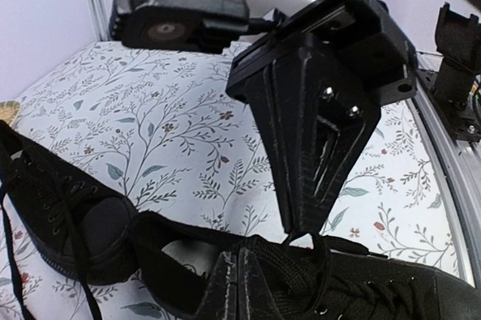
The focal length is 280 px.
> How far do the arm's fingertips sit from the shoe at (385, 294)?
Options: 148mm | 68mm | 217mm | 101mm
101mm
